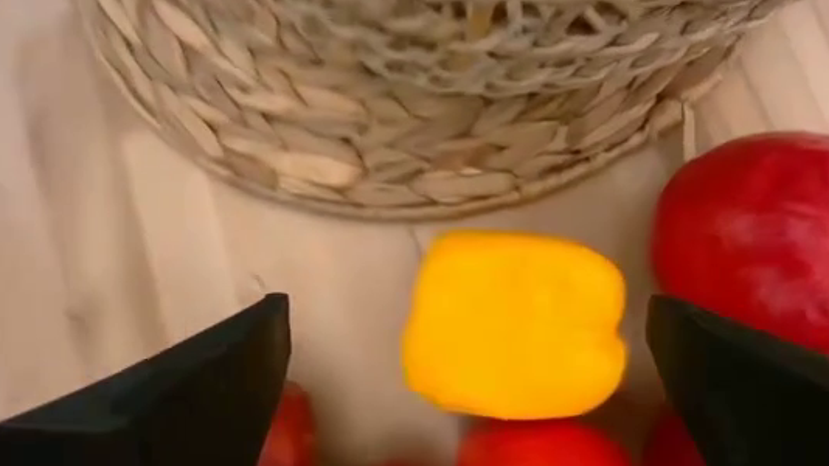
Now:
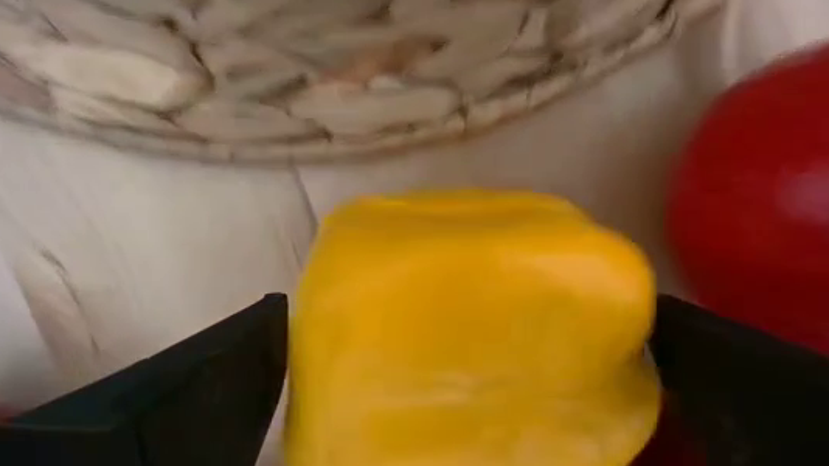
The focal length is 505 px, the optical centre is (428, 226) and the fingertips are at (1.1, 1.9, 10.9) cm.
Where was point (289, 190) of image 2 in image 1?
[407, 239]
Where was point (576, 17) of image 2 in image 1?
[586, 130]
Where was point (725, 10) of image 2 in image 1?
[685, 123]
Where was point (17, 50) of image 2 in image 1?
[264, 156]
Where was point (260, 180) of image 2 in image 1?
[390, 232]
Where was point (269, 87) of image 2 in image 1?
[401, 174]
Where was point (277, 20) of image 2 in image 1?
[407, 137]
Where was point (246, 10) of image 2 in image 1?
[390, 132]
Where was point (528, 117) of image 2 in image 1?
[560, 191]
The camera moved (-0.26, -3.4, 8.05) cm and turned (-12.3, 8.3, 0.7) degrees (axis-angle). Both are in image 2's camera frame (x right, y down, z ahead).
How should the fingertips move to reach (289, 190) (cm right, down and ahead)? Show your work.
Match in image 1: (407, 239)
Lens distortion: small
With the camera's turn undone = (407, 239) rotated by (12.3, -8.3, -0.7) degrees = (331, 129)
Shift in y = 129 − 190 = -61 px
Pixels from centre = 129 − 226 = -97 px
Depth = (focal length × move down − pixels from centre × move ahead) / shift = (505 × (-3.4) − (-97) × 8.05) / (-61) = (-1717 − (-780.85)) / (-61) = -936.15 / (-61) = 15.3 cm
Right of the camera = (x − centre x) × depth / focal length = (289 − 428) × 15.3 / 505 = -4.2 cm
Down from the camera = (y − centre y) × depth / focal length = (190 − 226) × 15.3 / 505 = -1.1 cm
Offset = (right, down, depth) − fingertips = (-4.2, -1.1, 15.3) − (1.1, 1.9, 10.9) = (-5.3, -3.0, 4.4) cm
Would the fingertips close on that exact spot? no
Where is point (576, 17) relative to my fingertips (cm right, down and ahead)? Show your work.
Match in image 1: (586, 130)
Lens distortion: small
With the camera's turn undone = (586, 130) rotated by (12.3, -8.3, -0.7) degrees = (514, 15)
Shift in x = 514 − 576 = -62 px
Pixels from centre = 514 − 428 = 86 px
Depth = (focal length × move right − pixels from centre × move ahead) / shift = (505 × (-0.26) − 86 × 8.05) / (-62) = (-131.3 − 692.3) / (-62) = -823.6 / (-62) = 13.3 cm
Right of the camera = (x − centre x) × depth / focal length = (576 − 428) × 13.3 / 505 = 3.9 cm
Down from the camera = (y − centre y) × depth / focal length = (17 − 226) × 13.3 / 505 = -5.5 cm
Offset = (right, down, depth) − fingertips = (3.9, -5.5, 13.3) − (1.1, 1.9, 10.9) = (2.8, -7.4, 2.4) cm
Would the fingertips close on that exact spot? no
